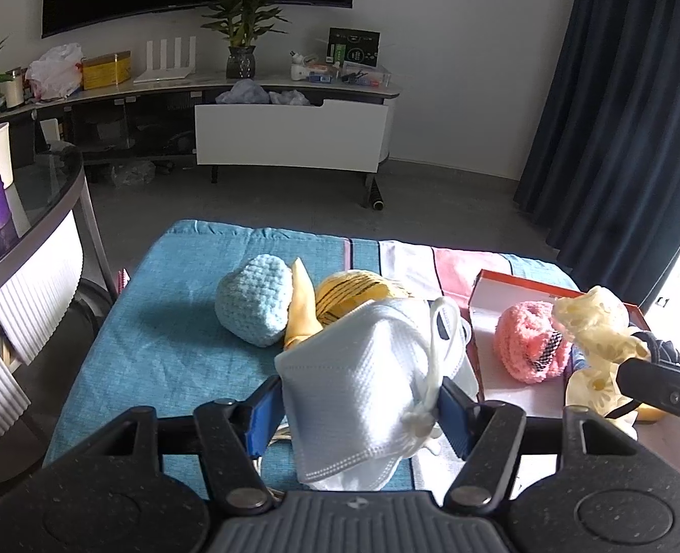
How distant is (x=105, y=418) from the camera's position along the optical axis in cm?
24.6

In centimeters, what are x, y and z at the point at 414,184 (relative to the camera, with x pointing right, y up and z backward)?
(31.6, 39.5, -157.1)

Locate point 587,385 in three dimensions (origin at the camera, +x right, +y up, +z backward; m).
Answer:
(0.121, -0.052, -0.152)

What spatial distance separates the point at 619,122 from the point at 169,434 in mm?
1347

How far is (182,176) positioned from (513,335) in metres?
1.485

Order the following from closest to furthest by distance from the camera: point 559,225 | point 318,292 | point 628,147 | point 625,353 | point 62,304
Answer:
point 625,353
point 318,292
point 62,304
point 628,147
point 559,225

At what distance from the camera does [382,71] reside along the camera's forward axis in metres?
1.218

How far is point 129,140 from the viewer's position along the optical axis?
122.3 centimetres

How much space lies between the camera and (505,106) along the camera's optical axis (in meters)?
1.421

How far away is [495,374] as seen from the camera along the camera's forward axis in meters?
0.316

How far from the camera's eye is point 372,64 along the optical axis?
1.284m

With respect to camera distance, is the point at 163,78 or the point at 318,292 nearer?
the point at 318,292

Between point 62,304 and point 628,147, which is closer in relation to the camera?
point 62,304

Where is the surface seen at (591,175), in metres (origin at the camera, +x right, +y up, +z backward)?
(0.867, 0.367, -1.080)

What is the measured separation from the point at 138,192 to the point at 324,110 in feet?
2.666

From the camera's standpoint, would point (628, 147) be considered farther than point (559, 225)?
No

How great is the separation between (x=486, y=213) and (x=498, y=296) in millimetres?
1209

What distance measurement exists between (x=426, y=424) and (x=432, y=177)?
163.8 cm

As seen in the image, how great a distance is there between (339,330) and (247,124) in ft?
3.579

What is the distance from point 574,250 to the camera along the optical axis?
3.754ft

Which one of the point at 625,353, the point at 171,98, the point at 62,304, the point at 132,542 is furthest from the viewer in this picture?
the point at 171,98

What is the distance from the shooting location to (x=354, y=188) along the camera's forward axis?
148.0cm

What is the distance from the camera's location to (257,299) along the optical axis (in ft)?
0.970
